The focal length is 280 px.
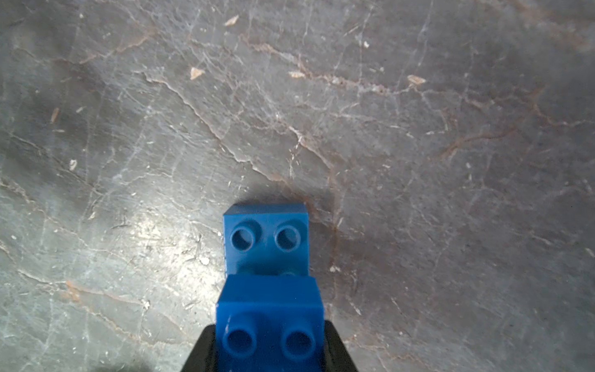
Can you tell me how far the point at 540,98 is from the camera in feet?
0.39

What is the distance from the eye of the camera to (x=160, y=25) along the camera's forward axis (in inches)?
4.31

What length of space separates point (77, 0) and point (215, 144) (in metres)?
0.08

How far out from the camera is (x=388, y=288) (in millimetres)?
125

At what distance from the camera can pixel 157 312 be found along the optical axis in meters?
0.12

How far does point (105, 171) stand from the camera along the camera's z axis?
114 millimetres

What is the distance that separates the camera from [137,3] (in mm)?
108

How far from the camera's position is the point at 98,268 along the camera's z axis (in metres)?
0.12

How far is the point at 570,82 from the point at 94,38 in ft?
0.63

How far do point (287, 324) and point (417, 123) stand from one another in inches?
3.49

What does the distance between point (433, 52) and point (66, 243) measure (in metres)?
0.18

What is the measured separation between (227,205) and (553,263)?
138 mm

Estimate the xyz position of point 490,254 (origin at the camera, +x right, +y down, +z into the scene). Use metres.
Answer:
(0.079, 0.027, 0.125)

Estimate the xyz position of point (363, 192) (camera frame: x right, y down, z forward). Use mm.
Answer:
(27, 3, 120)

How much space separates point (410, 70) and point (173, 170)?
105mm

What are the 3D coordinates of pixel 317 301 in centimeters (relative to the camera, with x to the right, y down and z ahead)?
(0.5, 3.1, 7.9)

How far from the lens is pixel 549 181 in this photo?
0.12 metres

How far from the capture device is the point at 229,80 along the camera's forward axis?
113mm
